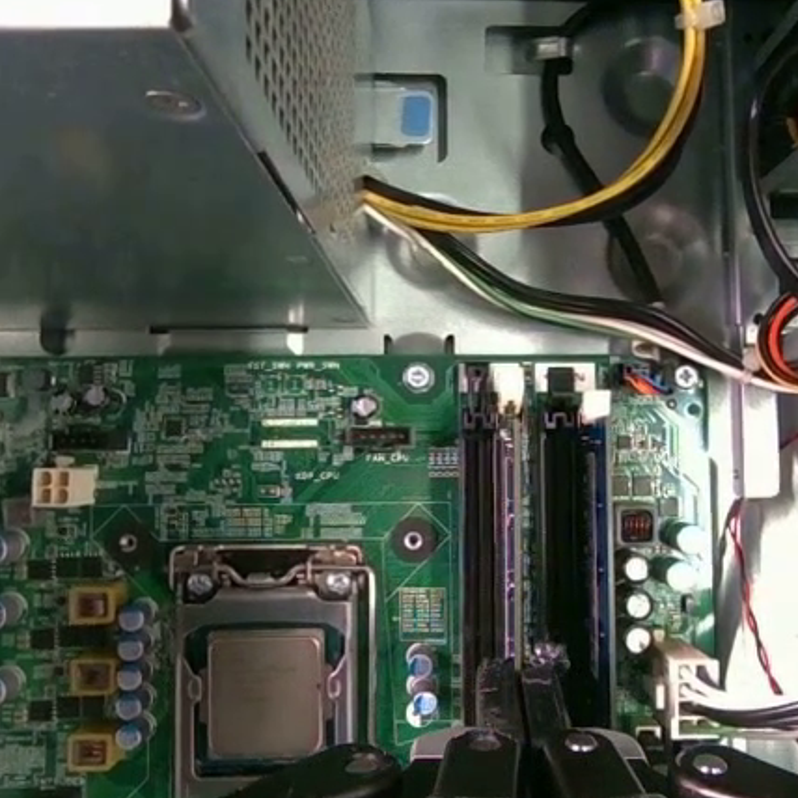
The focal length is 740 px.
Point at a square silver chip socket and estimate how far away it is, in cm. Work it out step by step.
Pixel: (261, 690)
Opposite edges: (176, 674), (378, 669)
Span in the image = √((378 − 176)² + (674 − 669)²) = 202 px
Real span ≈ 5.1 cm
Depth = focal length × real span / span in the image = 740 × 5.1 / 202 = 18.7 cm
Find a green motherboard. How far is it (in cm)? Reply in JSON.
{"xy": [250, 411], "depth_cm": 19.8}
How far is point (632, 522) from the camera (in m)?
0.193
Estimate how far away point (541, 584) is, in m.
0.191
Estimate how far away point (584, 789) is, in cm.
9.0
